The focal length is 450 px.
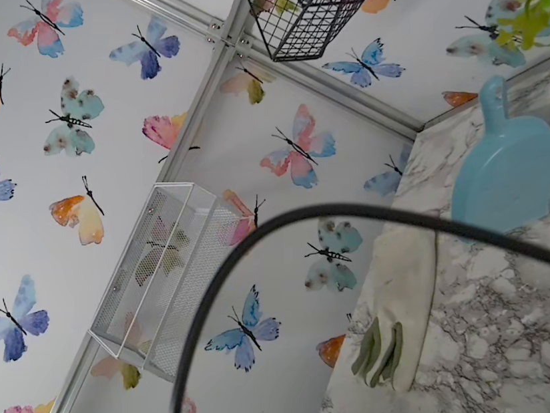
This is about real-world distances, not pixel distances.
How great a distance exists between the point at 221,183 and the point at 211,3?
0.304 m

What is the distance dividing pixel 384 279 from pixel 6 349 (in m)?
0.632

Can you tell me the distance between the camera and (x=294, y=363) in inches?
33.49

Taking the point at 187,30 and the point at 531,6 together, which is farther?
the point at 187,30

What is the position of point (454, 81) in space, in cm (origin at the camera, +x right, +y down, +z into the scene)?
(27.1, -18.7, 80.9)

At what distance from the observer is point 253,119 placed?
88.4 cm

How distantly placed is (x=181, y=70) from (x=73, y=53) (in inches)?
8.25

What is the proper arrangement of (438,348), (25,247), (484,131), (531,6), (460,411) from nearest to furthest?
(531,6) → (460,411) → (438,348) → (484,131) → (25,247)

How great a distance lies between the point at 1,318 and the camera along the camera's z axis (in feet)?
2.295

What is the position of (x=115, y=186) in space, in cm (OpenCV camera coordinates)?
(-29.5, -3.4, 78.8)

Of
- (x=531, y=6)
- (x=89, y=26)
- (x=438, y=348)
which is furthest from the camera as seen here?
(x=89, y=26)

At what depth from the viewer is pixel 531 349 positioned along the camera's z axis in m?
0.492

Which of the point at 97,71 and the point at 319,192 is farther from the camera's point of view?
the point at 319,192

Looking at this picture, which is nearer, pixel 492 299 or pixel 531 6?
pixel 531 6

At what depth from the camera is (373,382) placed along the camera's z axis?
0.652 meters

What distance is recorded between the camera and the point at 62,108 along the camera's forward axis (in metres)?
0.769

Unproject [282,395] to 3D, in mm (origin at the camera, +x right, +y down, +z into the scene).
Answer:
(5, 314, 837)

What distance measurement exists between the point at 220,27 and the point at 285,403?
25.50 inches

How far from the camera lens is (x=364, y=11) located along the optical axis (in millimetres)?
730

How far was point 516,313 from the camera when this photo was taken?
52.6 centimetres

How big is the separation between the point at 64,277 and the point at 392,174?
0.647m

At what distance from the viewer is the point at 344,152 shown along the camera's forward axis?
3.048 feet

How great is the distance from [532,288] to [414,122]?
47.5cm
